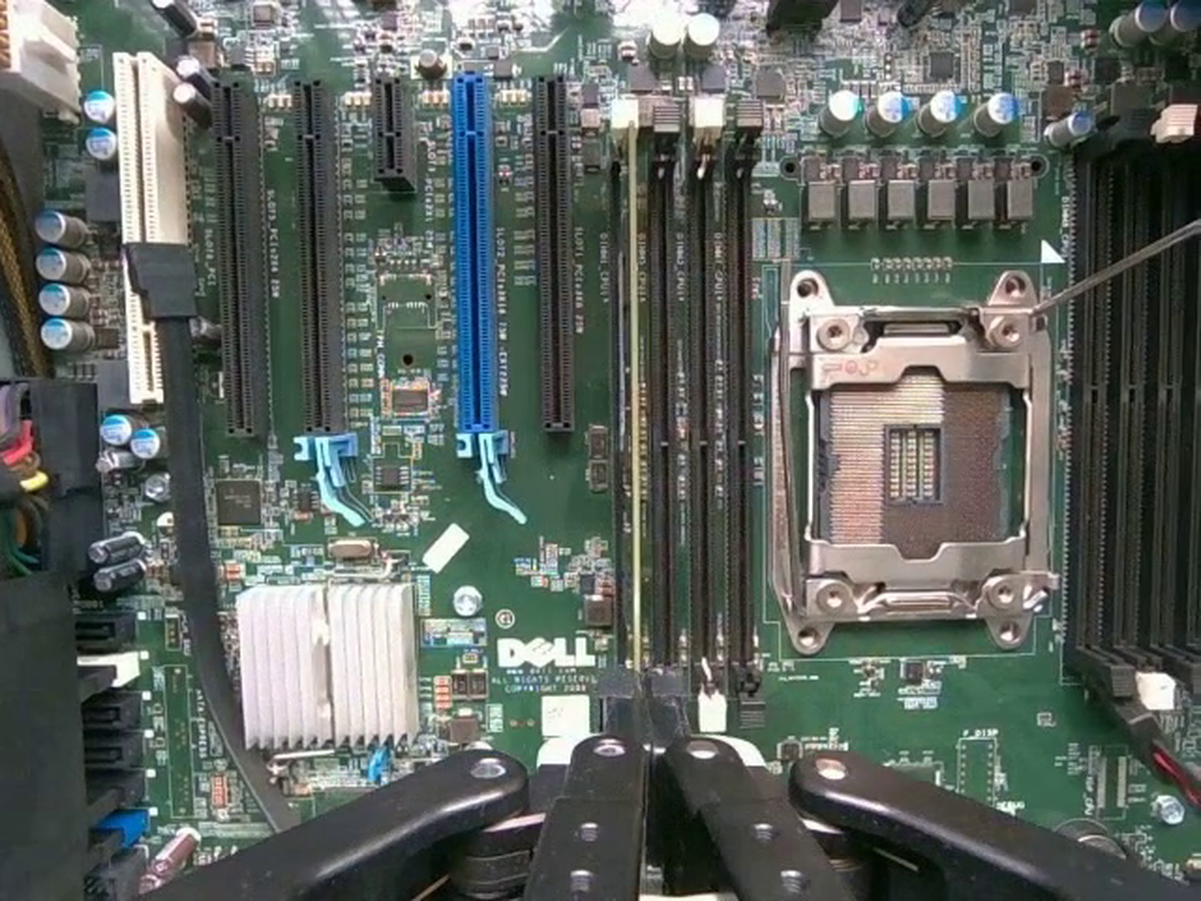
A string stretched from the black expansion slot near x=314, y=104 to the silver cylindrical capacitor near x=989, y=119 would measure 17.3cm.
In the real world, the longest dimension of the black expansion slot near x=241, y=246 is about 9.1cm.
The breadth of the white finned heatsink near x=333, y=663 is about 4.5cm.
